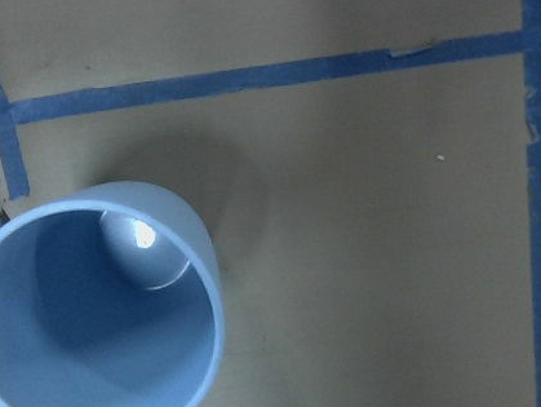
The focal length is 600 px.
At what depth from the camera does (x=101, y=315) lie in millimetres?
259

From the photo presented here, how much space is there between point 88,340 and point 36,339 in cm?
2.8

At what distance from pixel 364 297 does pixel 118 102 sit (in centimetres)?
14.8

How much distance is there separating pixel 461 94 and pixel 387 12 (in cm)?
5.0

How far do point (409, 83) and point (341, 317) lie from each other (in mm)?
115

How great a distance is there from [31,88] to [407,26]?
168 mm

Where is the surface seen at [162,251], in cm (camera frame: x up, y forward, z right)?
(-2.2, 27.9, -5.1)

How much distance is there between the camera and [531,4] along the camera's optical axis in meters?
0.27

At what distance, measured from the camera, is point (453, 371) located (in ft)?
0.99

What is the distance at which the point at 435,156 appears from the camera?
0.28 m

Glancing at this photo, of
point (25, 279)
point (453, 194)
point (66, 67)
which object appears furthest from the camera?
point (453, 194)

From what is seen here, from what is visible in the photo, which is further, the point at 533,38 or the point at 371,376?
the point at 371,376

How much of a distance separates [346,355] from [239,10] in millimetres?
171

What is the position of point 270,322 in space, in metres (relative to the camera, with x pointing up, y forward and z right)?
(-0.058, 0.291, 0.000)

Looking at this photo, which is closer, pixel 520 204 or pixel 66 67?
pixel 66 67

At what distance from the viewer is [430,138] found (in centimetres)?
27.9

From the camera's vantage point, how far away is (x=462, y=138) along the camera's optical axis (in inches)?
11.01

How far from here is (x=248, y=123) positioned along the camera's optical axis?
0.893 feet

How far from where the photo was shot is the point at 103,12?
0.851ft

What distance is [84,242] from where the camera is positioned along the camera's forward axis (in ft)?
0.89

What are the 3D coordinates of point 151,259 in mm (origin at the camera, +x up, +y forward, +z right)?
(-26, 280, -56)

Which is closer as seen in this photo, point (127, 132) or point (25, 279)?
point (25, 279)

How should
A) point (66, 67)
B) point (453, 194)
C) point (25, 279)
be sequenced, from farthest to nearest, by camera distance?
point (453, 194) > point (66, 67) > point (25, 279)
